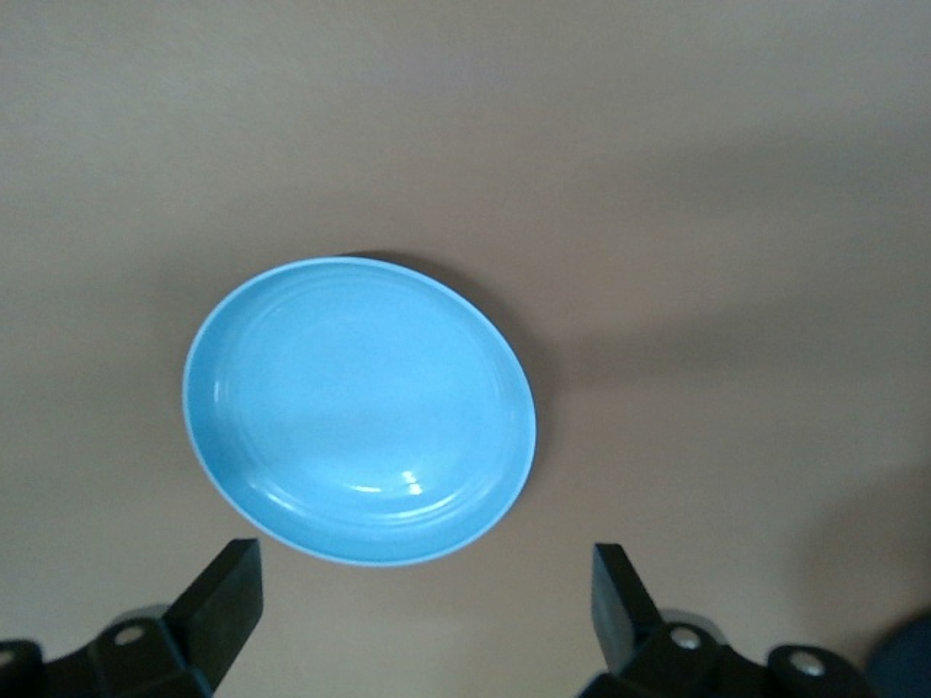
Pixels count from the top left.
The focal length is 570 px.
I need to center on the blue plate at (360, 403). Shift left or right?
left
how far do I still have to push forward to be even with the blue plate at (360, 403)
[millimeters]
169 millimetres.
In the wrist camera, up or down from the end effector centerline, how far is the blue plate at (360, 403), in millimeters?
Should be 10 millimetres up.
